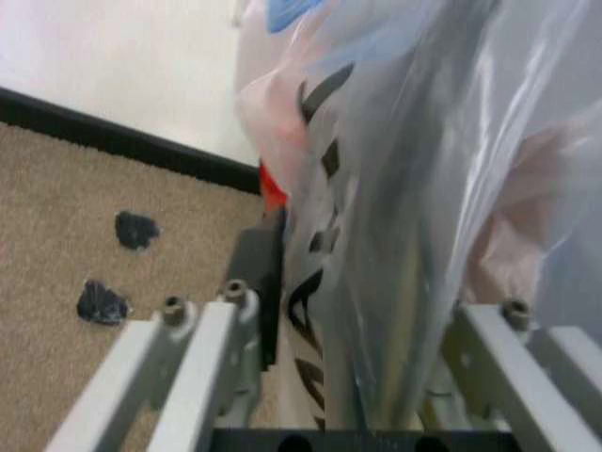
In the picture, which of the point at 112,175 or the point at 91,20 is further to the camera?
the point at 112,175

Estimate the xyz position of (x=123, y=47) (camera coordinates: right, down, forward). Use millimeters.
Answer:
(-232, -181, 399)

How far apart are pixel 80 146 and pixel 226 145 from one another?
232mm

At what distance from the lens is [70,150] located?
18.92 inches

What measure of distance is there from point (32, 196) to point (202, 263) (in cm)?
24.6

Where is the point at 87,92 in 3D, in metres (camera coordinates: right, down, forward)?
(-0.308, -0.149, 0.438)

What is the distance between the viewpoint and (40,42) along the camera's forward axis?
0.389m

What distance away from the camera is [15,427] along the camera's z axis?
0.330 meters

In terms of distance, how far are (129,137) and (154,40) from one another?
14.5cm

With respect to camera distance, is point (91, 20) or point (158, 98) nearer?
point (91, 20)

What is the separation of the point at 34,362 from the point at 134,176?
240 mm

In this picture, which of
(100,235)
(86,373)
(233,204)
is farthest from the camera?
(233,204)

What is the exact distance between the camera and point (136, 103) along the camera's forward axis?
456 mm

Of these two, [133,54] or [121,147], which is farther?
[121,147]

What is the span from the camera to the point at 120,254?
448mm

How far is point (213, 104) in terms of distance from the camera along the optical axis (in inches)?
18.31

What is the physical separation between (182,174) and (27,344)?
10.98 inches

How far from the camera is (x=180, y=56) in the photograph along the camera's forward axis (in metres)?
0.413

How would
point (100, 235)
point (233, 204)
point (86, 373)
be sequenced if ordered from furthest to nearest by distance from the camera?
1. point (233, 204)
2. point (100, 235)
3. point (86, 373)

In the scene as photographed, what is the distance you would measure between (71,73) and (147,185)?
15.4 centimetres

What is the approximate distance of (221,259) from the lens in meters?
0.511

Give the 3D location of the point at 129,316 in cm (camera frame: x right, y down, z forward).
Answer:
(-23.5, 9.0, 41.9)

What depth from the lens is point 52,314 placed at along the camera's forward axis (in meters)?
0.384
